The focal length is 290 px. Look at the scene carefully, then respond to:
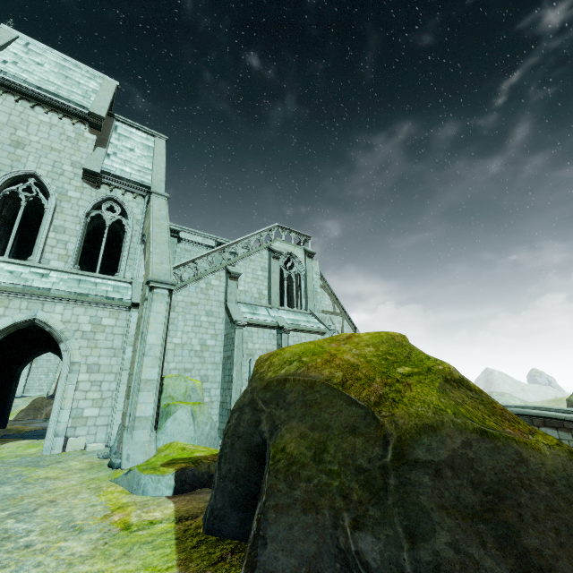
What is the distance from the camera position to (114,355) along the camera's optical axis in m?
12.3

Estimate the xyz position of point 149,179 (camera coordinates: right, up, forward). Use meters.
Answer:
(-7.73, 6.02, 16.12)

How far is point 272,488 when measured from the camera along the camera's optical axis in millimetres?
3492

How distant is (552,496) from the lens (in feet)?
9.12

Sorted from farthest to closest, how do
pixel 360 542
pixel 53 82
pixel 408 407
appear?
pixel 53 82, pixel 408 407, pixel 360 542

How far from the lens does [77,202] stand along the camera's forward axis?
1380 centimetres

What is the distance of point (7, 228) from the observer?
16.8 metres

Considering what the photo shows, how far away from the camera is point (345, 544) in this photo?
2.84 meters

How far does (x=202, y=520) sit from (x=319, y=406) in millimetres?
2966

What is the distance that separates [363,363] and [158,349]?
7.23 m

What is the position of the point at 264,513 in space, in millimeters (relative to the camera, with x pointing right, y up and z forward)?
(-259, -2677, 3379)

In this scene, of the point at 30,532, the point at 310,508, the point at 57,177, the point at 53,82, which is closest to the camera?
the point at 310,508

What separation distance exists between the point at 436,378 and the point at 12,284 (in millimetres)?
14316

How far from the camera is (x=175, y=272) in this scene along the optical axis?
16.2 metres

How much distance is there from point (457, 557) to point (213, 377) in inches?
582

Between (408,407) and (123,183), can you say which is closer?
(408,407)

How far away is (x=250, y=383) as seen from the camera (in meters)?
5.56

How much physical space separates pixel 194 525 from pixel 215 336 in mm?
12257

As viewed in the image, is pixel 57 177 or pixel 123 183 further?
pixel 123 183

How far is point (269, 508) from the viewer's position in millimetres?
3377

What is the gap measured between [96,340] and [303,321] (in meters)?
11.8

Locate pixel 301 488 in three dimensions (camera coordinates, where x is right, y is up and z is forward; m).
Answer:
(0.17, -2.36, 3.35)

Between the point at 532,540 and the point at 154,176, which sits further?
the point at 154,176
